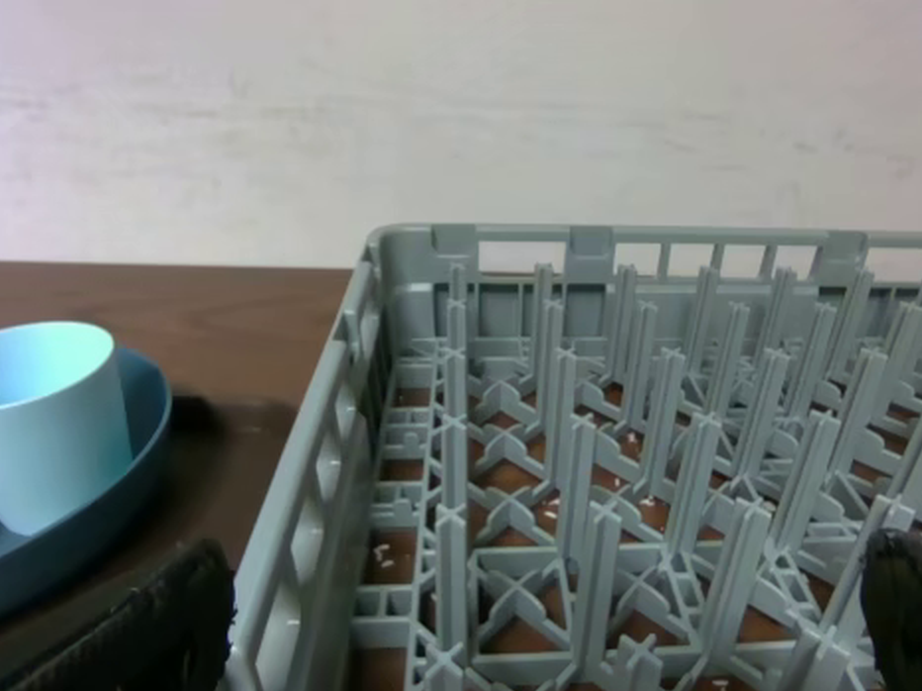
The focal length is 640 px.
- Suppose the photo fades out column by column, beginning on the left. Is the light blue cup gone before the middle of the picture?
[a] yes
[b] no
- a
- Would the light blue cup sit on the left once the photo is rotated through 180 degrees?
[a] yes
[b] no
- b
